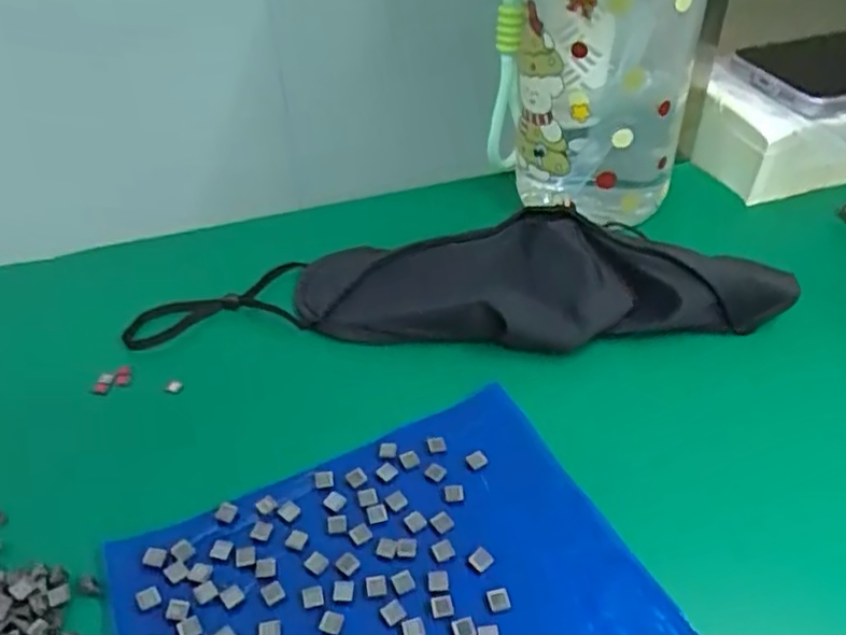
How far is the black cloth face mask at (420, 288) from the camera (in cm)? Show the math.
Endpoints: (124, 345), (785, 271)
Actual span ~ 29.3 cm
Apparent span = sqrt((785 - 124)**2 + (345 - 271)**2) = 665 px
Focal length ~ 700 px
Distance from the camera = focal length * actual span / apparent span = 700 * 29.3 / 665 = 30.8 cm
